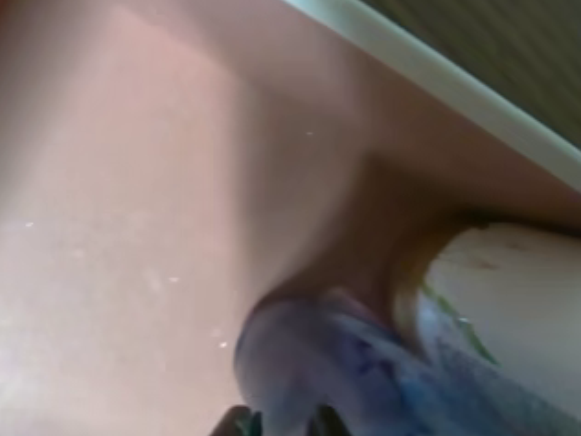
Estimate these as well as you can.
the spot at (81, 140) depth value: 6.5 inches.
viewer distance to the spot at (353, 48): 3.8 inches.
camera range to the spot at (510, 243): 5.7 inches.
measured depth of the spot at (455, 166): 5.9 inches.
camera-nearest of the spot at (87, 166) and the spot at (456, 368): The spot at (456, 368).
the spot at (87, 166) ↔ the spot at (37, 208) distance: 0.7 inches.
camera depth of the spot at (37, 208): 6.4 inches.
